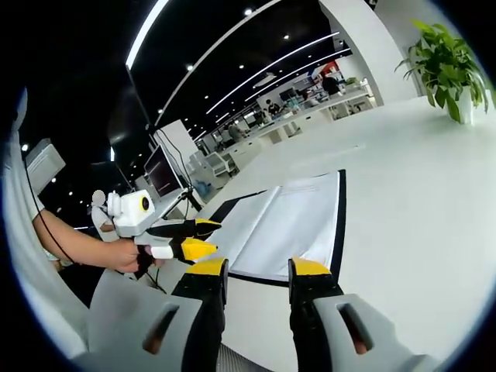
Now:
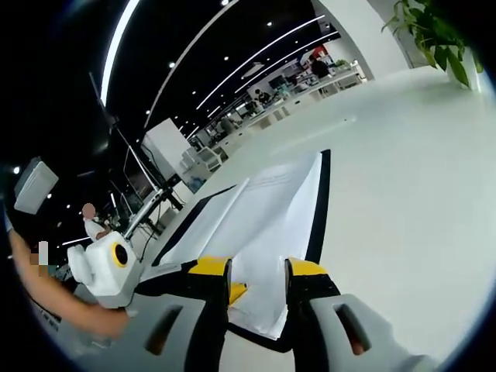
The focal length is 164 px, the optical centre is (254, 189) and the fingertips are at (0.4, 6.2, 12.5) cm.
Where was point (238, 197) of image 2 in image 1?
[272, 201]
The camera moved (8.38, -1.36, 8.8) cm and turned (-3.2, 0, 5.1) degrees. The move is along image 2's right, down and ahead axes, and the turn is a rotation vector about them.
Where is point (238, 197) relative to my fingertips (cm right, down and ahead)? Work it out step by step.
Same point in image 1: (272, 201)
Lens distortion: small
With the camera's turn undone = (272, 201) rotated by (3.2, 0, -5.1) degrees = (273, 190)
Parallax in x = 273 - 238 = 35 px
Pixels from centre = 273 - 254 = 19 px
Depth = (focal length × move right - pixels from centre × move ahead) / parallax = (164 × 8.38 - 19 × 8.8) / 35 = (1374.32 - 167.2) / 35 = 1207.12 / 35 = 34.5 cm
Right of the camera ≈ -3.5 cm
Down from the camera ≈ 1.6 cm
Offset = (right, down, depth) - fingertips = (-3.5, 1.6, 34.5) - (0.4, 6.2, 12.5) = (-3.9, -4.6, 22.0) cm
Is that point where the fingertips would close? no
